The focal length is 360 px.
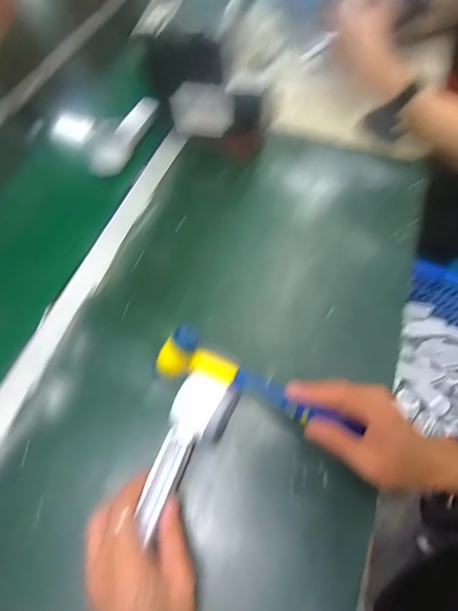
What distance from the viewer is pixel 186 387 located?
15.32 inches

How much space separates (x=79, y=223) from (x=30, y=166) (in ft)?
1.134

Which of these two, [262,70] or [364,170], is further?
[364,170]

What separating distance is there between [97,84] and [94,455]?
1.102m

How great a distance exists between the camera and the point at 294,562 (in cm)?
38.8

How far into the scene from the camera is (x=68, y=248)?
61.5 cm

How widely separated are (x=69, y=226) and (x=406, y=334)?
0.877 meters

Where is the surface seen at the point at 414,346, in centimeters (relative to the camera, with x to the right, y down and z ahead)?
(50.1, 11.1, 97.0)

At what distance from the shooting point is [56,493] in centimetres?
38.6

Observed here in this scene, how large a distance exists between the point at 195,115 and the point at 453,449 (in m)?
0.539

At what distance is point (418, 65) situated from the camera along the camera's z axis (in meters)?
0.658

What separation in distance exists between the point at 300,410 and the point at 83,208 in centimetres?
49.3

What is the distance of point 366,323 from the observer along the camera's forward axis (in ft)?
1.943

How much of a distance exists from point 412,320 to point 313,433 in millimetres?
779

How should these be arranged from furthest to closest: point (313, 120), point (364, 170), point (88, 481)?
point (313, 120), point (364, 170), point (88, 481)

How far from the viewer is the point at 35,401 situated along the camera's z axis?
0.405m

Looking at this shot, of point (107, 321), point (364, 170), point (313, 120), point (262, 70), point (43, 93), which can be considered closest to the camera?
point (107, 321)

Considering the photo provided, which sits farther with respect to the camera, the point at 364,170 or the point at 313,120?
the point at 313,120

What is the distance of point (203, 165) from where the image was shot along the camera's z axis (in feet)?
1.901

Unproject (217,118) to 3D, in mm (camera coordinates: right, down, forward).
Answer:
(-17, -281, 541)

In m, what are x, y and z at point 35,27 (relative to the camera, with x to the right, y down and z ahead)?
(-0.564, -0.808, 1.047)

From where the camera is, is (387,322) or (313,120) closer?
(387,322)

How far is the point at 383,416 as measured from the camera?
34.0cm
